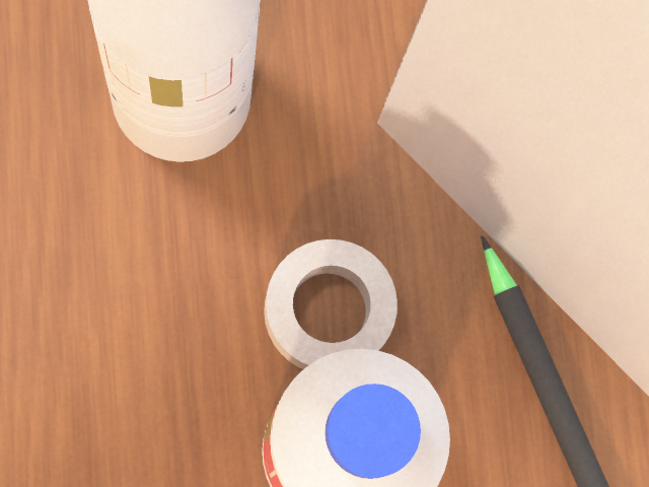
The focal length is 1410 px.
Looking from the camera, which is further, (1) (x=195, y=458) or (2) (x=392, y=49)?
(2) (x=392, y=49)

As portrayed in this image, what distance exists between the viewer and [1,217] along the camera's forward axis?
1.945 ft

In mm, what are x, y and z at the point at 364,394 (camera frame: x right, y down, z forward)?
(13, 49, 457)

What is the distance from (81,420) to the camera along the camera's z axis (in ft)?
1.900

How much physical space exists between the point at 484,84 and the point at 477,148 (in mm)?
56

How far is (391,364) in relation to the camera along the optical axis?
494 mm

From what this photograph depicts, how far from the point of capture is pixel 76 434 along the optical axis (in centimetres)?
57.8

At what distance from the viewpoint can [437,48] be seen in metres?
0.496

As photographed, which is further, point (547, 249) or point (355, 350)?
point (547, 249)

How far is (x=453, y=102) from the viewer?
0.523m

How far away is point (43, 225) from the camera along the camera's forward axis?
59.4 centimetres

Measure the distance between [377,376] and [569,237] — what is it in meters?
0.101

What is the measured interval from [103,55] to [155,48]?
52 mm

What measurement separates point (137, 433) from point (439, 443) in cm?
14.8

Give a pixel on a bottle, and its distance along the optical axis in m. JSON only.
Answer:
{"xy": [357, 425], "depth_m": 0.455}

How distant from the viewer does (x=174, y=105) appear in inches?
20.55

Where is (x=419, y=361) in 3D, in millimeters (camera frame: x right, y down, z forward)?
(40, 50, 595)
